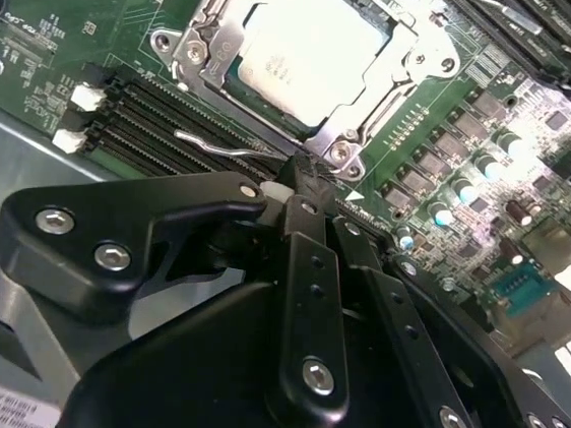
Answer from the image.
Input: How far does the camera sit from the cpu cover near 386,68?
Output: 14.9 cm
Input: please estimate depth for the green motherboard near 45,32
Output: 14.7 cm
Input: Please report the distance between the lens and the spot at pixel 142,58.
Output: 15.2 cm
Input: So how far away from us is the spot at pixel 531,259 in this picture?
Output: 20.2 cm
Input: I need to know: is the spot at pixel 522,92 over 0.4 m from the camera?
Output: No
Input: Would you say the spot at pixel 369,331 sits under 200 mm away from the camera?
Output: Yes
